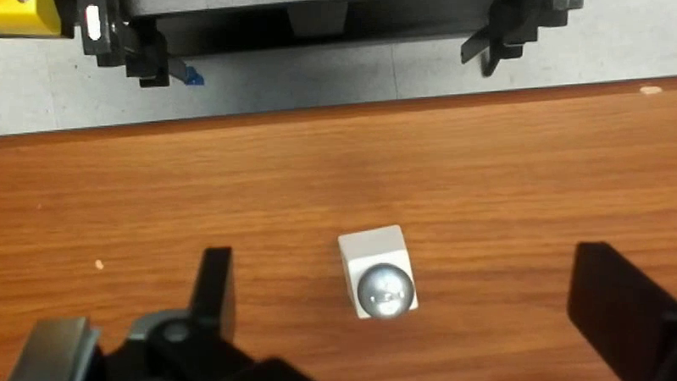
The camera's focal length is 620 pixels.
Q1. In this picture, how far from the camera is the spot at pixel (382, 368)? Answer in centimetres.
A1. 36.0 centimetres

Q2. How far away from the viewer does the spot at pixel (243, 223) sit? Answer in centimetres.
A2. 35.1 centimetres

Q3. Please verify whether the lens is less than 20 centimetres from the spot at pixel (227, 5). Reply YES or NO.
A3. NO

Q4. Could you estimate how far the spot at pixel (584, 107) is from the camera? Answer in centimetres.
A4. 34.9 centimetres

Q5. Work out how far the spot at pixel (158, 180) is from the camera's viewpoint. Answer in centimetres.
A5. 34.7 centimetres

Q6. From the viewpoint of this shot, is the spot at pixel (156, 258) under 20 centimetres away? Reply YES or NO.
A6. NO

